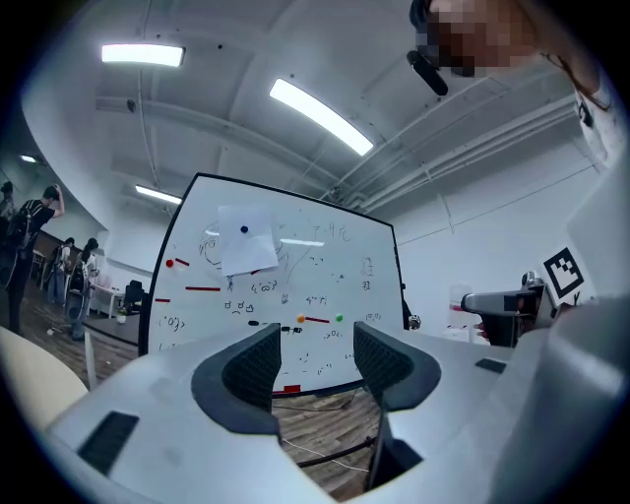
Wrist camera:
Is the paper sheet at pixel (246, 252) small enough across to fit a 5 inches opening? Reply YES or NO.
NO
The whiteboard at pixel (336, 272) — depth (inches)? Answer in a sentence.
I'd say 26.6 inches.
